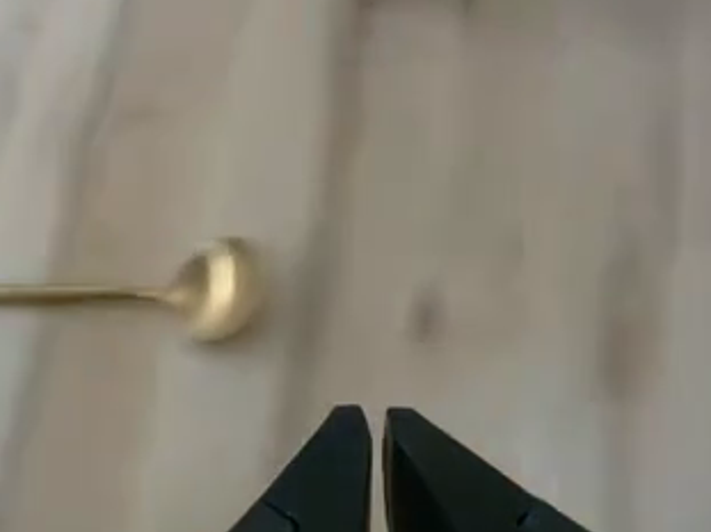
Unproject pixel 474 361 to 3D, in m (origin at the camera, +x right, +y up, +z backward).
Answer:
(0.041, -0.034, -0.264)

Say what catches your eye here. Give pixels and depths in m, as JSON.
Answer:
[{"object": "gold spoon", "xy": [62, 295], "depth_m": 0.276}]

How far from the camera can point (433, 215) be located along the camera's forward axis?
0.930ft

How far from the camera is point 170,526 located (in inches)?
9.69

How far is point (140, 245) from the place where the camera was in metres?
0.28

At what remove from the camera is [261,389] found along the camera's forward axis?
26.2 cm

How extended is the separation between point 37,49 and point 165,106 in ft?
0.22

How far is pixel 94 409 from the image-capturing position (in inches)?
10.26

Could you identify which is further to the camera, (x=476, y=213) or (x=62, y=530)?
(x=476, y=213)

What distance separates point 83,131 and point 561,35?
0.20m

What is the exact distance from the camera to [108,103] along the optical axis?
0.30 metres

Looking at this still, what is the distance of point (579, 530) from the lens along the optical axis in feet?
0.22

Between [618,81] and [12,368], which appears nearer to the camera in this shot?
[12,368]

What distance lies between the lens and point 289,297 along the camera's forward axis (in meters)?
0.27

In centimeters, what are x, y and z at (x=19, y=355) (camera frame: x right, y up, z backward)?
(-12.6, -3.3, -26.8)

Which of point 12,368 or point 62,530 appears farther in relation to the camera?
point 12,368

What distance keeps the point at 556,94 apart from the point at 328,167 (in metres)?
0.09

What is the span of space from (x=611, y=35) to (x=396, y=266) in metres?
0.13
